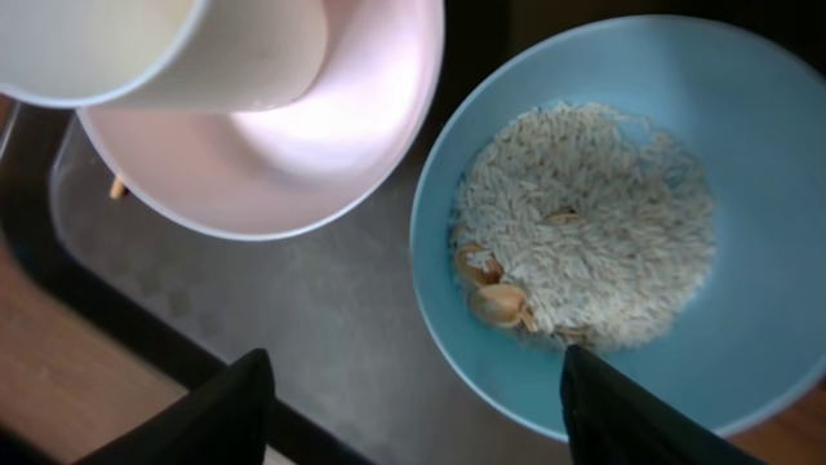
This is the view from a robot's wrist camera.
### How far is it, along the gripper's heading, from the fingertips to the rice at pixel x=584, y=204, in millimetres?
78 millimetres

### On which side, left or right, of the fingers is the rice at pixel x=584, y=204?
right

